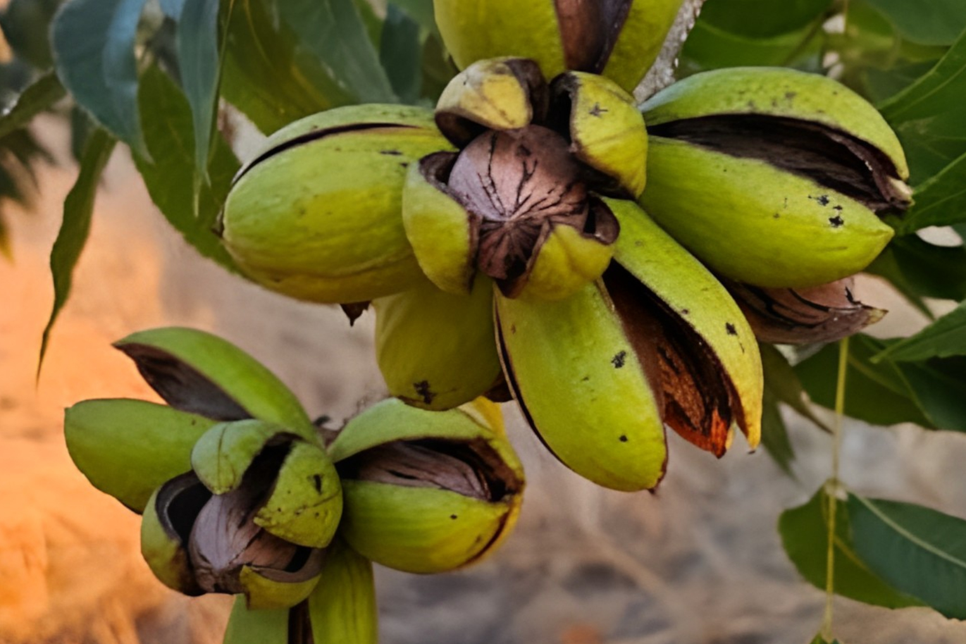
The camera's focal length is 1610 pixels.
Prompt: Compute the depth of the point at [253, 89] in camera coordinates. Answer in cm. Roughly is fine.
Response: 43

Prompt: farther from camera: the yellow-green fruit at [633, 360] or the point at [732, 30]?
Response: point at [732, 30]

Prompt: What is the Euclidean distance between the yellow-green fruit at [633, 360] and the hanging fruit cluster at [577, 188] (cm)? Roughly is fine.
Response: 3

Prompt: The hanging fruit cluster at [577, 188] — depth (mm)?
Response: 238

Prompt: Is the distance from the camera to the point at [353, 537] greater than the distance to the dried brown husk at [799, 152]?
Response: yes

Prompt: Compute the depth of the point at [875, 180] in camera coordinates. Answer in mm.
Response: 254

